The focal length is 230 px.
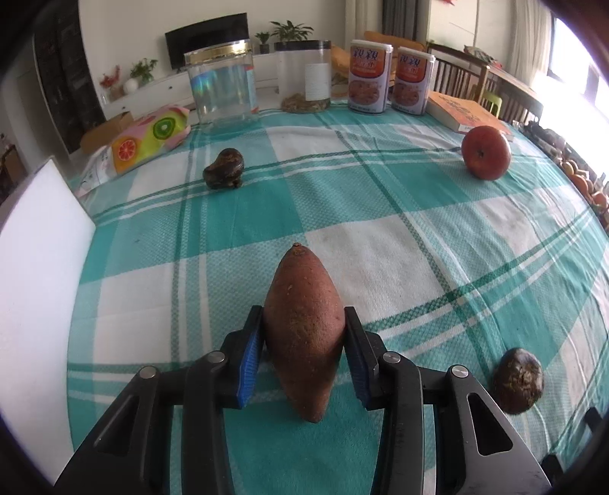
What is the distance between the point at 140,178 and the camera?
23.1 cm

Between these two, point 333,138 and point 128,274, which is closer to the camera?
point 128,274

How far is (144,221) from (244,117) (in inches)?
7.87

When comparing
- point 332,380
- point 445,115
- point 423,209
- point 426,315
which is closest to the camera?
point 332,380

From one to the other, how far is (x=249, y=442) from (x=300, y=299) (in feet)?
0.272

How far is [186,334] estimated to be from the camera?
0.125 meters

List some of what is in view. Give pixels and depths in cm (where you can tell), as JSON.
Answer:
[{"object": "checked tablecloth", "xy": [381, 213], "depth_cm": 17.9}, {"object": "orange book", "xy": [468, 113], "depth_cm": 30.9}, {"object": "fruit-print pack", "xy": [150, 136], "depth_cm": 23.7}, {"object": "red apple", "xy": [487, 152], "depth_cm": 18.3}, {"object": "reddish-brown sweet potato", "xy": [304, 331], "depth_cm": 9.3}, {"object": "white board", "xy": [38, 297]}]

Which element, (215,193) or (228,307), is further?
(215,193)

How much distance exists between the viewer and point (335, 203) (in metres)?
0.186

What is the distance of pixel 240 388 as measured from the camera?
0.207 feet

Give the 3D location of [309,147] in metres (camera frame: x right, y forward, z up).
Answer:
(0.009, 0.242, 0.115)

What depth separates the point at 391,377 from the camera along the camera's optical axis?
0.067m

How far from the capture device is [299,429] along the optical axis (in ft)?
0.311

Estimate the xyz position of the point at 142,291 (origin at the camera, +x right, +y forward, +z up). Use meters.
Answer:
(-0.117, 0.142, -0.029)

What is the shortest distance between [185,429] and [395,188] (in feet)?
0.722

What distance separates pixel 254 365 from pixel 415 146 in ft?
0.964

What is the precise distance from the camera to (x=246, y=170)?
0.723 feet

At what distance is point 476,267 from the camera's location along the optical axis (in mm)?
145
